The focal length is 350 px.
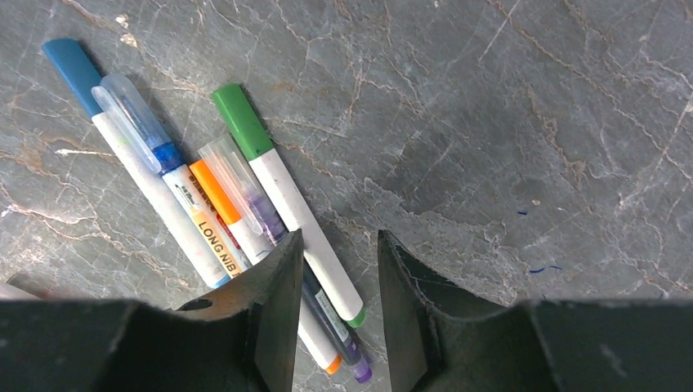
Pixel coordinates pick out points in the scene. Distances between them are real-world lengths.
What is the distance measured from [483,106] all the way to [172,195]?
0.447ft

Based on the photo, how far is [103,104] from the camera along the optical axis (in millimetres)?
135

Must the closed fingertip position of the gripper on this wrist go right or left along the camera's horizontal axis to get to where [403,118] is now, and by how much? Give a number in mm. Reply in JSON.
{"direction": "right", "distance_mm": 26}

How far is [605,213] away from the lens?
0.158 metres

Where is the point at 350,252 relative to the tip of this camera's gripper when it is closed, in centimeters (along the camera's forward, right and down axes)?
(1.9, 0.4, 1.0)

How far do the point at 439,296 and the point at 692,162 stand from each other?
0.494ft

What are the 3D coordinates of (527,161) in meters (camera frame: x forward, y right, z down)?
(0.152, 0.079, -0.016)

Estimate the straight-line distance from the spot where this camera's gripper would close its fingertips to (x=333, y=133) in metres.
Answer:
0.044

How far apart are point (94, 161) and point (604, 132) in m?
0.222

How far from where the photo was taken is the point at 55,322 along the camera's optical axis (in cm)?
3.3

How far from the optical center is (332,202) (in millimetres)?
160

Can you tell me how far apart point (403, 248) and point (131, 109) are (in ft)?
0.388

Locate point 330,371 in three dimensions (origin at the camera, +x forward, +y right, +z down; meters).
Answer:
(0.178, -0.007, 0.088)

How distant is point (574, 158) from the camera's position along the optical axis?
0.151 meters

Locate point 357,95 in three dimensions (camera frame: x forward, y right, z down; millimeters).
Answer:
(145, 5, -42)

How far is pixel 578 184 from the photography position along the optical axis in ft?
0.507

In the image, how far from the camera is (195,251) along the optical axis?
15.9 cm

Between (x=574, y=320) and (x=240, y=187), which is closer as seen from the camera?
(x=574, y=320)

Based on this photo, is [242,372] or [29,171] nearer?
[242,372]

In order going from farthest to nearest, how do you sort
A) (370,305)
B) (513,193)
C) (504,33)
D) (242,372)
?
(370,305)
(513,193)
(504,33)
(242,372)

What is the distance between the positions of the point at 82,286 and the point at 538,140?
9.02 inches

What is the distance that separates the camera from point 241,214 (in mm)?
152

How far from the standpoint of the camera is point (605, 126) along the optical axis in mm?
146

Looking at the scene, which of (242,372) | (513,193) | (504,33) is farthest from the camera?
(513,193)

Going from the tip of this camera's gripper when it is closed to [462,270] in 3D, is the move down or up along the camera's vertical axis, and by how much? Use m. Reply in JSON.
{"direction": "down", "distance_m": 0.019}

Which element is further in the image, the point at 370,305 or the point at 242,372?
the point at 370,305
